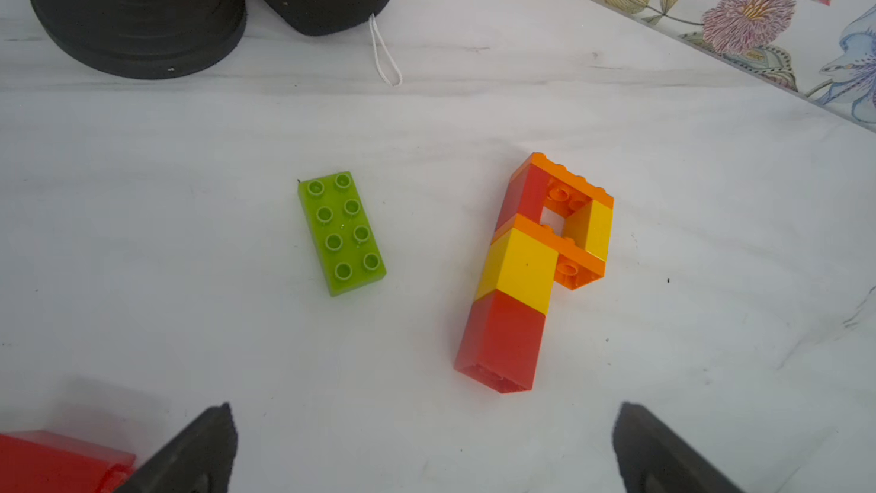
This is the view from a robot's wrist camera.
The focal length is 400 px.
Q1. If a zoomed-in crop is centered on the lime green lego brick at <350, 259> and I want it on the yellow brick at <520, 261> instead, which way do I slide the crop, right or left?
[a] right [b] left
A1. a

Q2. Does nudging the lime green lego brick at <350, 259> on its right side, as the camera sees it, move it closer or farther, relative to the yellow brick at <520, 261>?
[a] farther [b] closer
A2. a

